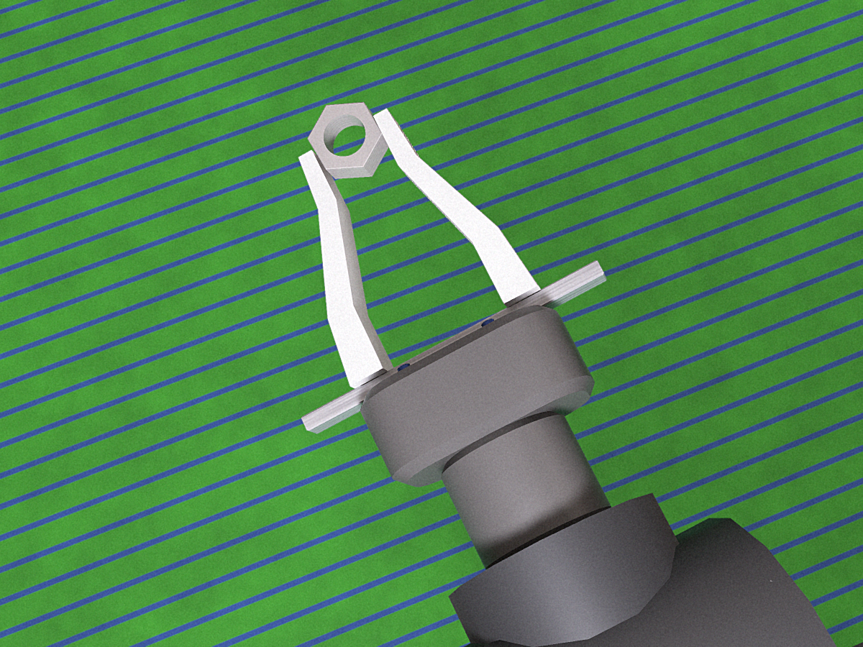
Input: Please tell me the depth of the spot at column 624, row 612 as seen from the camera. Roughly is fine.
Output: 0.5 metres.
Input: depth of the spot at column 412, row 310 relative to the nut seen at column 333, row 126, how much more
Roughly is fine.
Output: 1.0 metres.
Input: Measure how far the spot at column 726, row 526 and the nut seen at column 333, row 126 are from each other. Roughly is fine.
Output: 0.2 metres.
